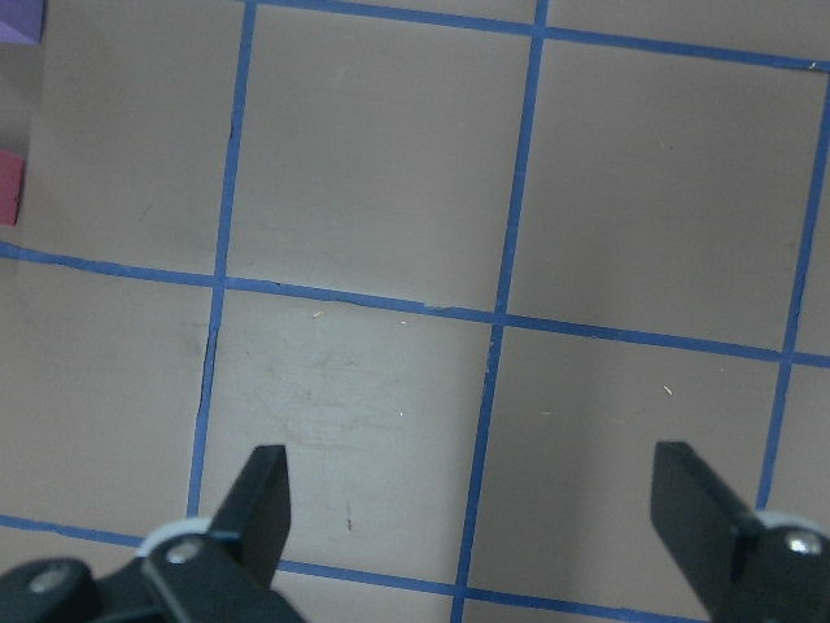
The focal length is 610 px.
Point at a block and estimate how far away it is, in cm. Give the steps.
Pixel: (9, 162)
Opposite edges: (12, 155), (12, 225)
Apparent size = 225 − 155 = 70 px
Actual size ≈ 5.9 cm
Distance = focal length × actual size / apparent size = 610 × 5.9 / 70 = 51.4 cm
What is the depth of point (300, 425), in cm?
51.9
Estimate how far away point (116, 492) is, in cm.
52.9
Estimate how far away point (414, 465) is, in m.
0.518
